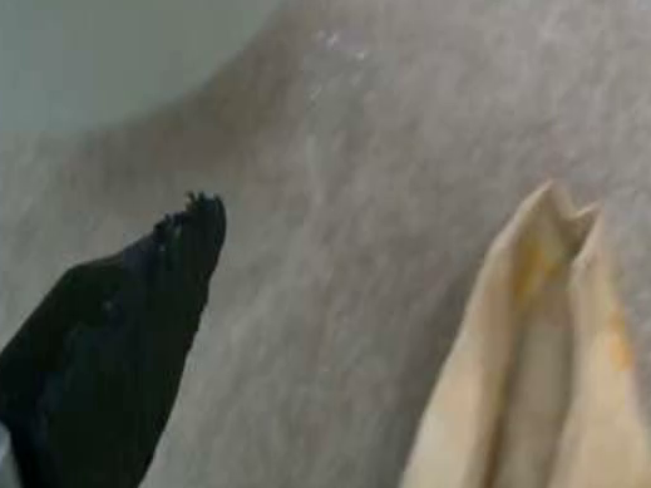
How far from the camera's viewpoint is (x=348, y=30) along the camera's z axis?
37.2cm

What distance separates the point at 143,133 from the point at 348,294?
5.49 inches

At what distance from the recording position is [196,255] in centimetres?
11.5

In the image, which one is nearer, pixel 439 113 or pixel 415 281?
pixel 415 281

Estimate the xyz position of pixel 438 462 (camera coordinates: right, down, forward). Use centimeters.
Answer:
(3.4, 4.9, 17.9)

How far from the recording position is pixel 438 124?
1.067 feet

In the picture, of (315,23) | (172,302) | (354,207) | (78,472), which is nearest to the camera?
(78,472)

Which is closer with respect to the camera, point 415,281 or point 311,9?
point 415,281

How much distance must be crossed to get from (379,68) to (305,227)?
9.7 centimetres

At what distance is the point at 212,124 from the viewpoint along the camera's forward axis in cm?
34.2

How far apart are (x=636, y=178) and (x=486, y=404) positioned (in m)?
0.165

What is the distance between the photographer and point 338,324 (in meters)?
0.271

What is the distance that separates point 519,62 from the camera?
13.55 inches

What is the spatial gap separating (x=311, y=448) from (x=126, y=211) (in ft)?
0.450

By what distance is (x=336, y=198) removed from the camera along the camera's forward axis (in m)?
0.307

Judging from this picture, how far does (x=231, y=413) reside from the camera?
0.257 m

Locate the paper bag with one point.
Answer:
(537, 448)

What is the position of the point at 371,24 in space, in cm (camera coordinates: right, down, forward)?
(2.9, -10.1, 37.3)
